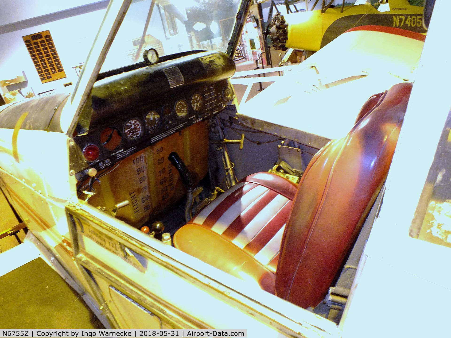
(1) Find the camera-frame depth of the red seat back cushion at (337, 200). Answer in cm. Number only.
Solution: 79.0
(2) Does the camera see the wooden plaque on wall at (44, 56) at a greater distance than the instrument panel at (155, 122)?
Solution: yes
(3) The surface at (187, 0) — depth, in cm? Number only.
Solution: 186.7
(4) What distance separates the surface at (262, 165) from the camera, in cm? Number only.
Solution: 207.1
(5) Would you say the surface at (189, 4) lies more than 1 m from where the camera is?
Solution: yes
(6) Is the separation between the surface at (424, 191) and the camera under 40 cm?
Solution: no
